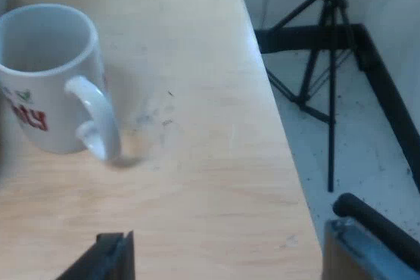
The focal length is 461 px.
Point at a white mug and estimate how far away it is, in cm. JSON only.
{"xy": [42, 73], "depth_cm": 33.3}
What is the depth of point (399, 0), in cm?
131.6
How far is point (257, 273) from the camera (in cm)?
35.3
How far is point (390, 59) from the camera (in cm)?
140.0
